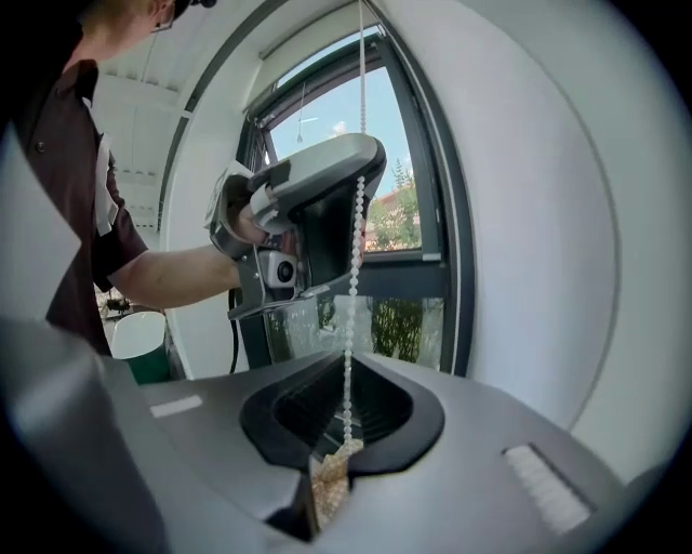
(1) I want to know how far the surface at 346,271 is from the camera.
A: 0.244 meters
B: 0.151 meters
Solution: B
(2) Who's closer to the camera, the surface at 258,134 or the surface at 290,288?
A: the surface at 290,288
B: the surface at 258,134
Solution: A
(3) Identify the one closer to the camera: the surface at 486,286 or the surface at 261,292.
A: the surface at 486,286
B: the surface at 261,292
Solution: B
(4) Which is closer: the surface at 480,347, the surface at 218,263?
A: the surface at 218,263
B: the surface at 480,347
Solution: A
